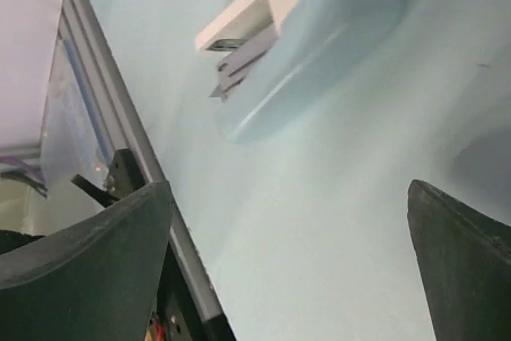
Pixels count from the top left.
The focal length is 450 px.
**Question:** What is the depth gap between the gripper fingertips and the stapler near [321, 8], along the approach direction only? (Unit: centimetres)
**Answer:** I'd say 4.8 centimetres.

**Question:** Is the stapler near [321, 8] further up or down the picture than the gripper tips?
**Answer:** In the picture, the stapler near [321, 8] appears further up.

